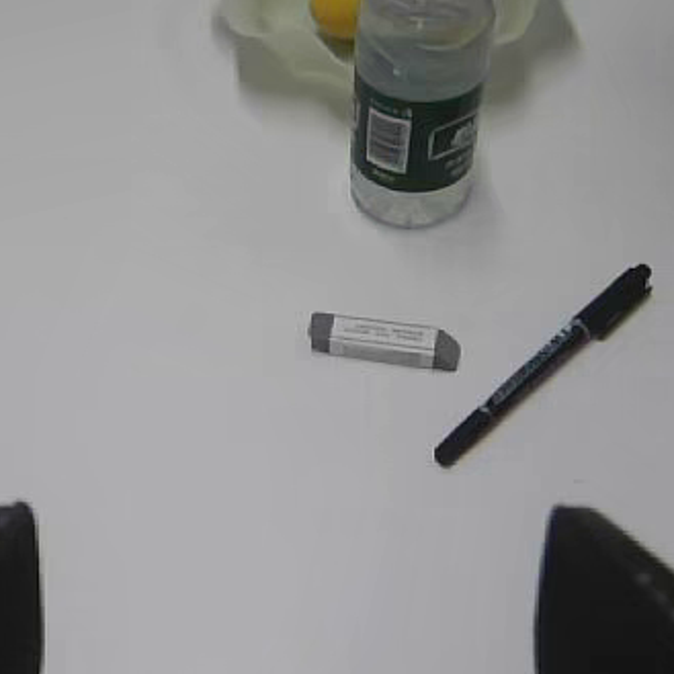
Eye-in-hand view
If this photo were flipped vertically, would the eraser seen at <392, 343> appear on the left or right side of the gripper?
Answer:
right
For 'the gripper does not have the eraser on its ___ side' to be accurate in the camera view, which word goes in the blank, right or left?
Answer:
left
In the camera image, which side of the bottle seen at <423, 41>, right or left, is the one nearer the gripper?
Answer:
left
